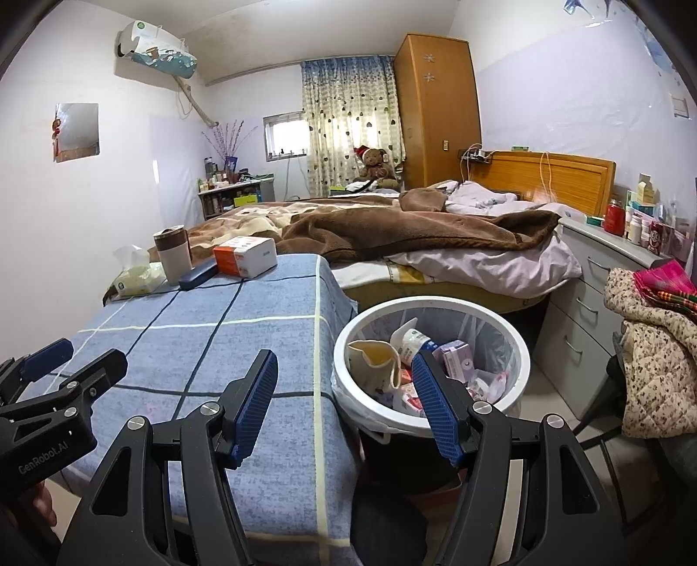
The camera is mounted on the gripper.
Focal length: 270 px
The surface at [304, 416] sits 23 cm from the camera.
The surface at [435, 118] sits 175 cm from the camera.
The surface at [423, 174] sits 200 cm from the camera.
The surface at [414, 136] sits 203 cm from the camera.
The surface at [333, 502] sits 16 cm from the camera.
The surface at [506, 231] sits 75 cm from the camera.
